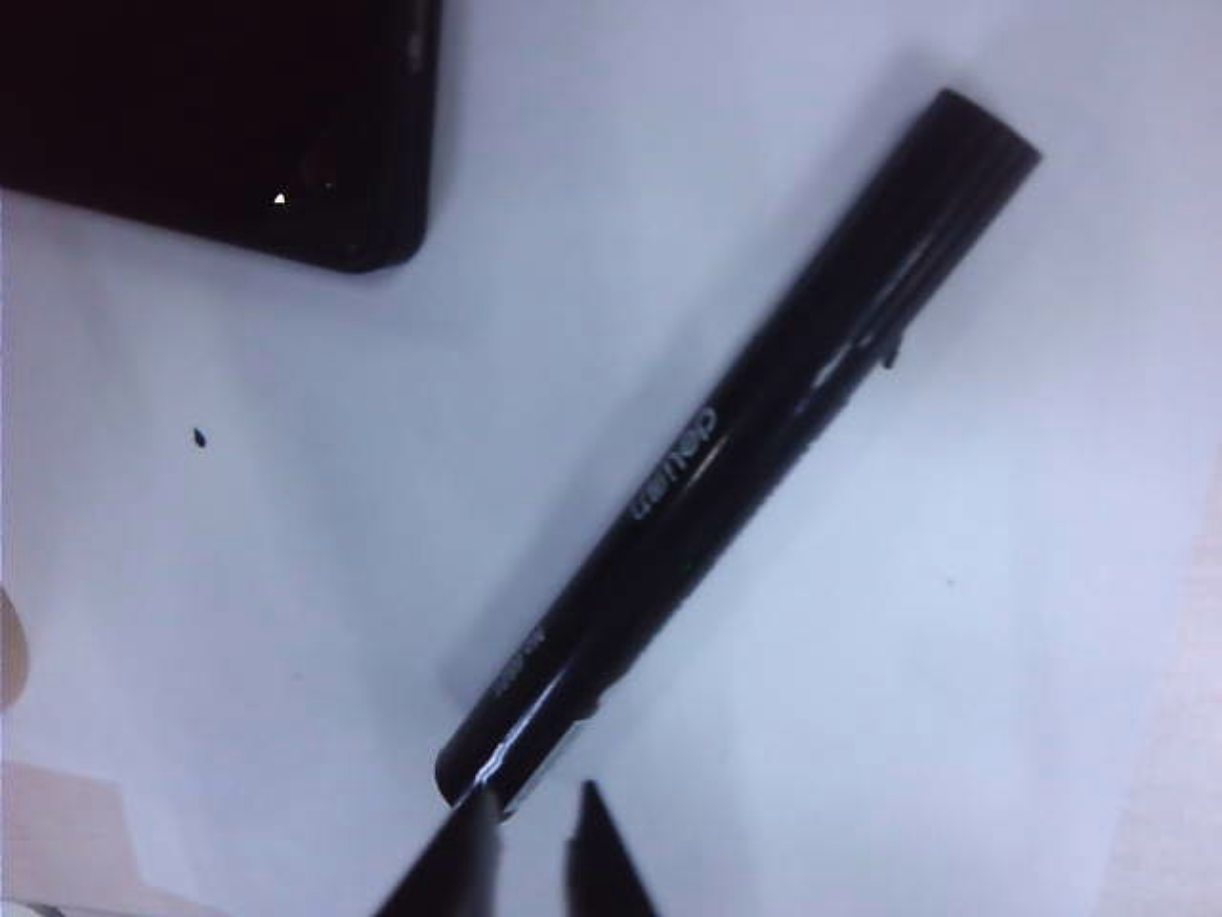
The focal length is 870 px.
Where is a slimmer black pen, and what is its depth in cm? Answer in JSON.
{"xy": [957, 167], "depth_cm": 10.5}
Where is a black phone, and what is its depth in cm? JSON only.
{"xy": [264, 125], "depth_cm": 13.3}
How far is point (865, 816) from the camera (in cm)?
15.1
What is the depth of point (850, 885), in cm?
15.6
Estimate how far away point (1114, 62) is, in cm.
10.6
